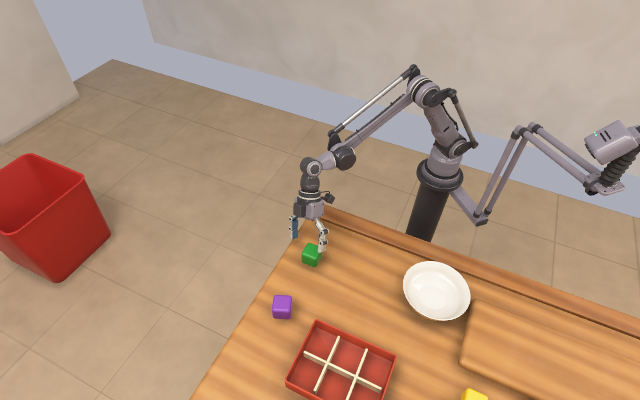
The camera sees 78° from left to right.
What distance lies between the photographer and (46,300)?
203.9 centimetres

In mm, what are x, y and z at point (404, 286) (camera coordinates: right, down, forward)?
(230, 235, 1068)

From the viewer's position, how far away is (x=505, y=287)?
1120mm

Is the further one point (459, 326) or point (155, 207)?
point (155, 207)

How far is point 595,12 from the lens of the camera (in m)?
2.268

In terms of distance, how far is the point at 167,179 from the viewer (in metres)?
2.655

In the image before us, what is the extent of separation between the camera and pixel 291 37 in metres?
3.242

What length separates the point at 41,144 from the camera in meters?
2.866

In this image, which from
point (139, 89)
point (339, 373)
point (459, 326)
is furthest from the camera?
point (139, 89)

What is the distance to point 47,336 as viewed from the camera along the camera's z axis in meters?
1.911

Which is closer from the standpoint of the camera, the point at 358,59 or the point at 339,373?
the point at 339,373

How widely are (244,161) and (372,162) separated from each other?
0.914 metres

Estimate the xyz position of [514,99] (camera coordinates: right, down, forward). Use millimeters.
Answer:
(1385, -715, 2799)

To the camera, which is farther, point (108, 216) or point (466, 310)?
point (108, 216)

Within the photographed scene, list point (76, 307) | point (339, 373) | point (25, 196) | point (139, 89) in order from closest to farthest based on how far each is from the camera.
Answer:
1. point (339, 373)
2. point (76, 307)
3. point (25, 196)
4. point (139, 89)

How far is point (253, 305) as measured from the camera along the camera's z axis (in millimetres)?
1073

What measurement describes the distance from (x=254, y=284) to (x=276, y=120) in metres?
1.480

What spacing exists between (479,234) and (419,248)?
1.378 metres

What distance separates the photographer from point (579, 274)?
2.225 m

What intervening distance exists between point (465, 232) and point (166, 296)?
176.1cm

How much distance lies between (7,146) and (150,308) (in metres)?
1.868

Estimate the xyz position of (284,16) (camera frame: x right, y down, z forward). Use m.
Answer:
(-0.284, -1.466, 3.141)

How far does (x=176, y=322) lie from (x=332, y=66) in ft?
7.548
